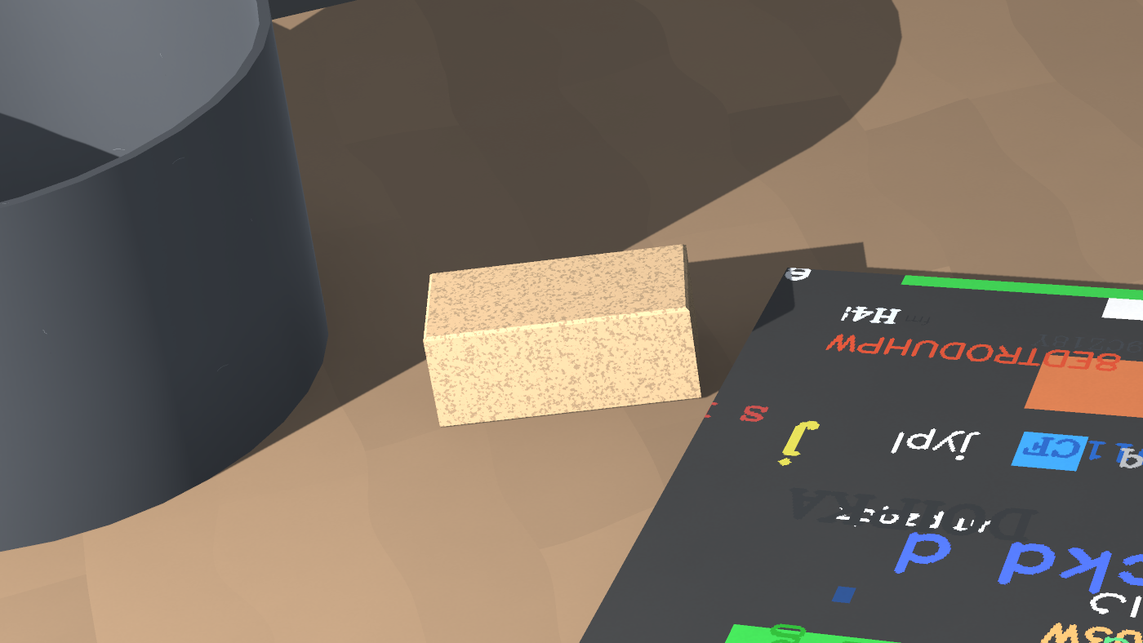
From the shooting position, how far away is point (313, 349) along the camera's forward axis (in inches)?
30.41

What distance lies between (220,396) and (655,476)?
0.114 meters

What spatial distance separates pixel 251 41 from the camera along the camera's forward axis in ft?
2.563

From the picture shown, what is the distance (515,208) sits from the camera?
0.839 meters

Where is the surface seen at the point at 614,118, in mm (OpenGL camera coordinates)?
(13, 62, -879)

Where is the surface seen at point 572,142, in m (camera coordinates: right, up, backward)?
(0.000, 0.054, -0.870)

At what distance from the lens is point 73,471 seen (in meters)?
0.717

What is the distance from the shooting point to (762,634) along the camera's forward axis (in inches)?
24.93

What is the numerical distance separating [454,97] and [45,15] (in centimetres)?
14.0

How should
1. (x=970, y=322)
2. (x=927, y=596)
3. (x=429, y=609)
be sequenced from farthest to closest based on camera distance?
1. (x=970, y=322)
2. (x=429, y=609)
3. (x=927, y=596)

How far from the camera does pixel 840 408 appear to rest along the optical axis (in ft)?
2.312

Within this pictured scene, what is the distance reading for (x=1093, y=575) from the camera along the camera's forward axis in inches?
24.97

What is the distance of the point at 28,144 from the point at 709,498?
272 millimetres

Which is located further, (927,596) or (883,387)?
(883,387)

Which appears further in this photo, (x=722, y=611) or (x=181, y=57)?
(x=181, y=57)

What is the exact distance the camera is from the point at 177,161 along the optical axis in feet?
2.295

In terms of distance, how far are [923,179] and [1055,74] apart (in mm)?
70
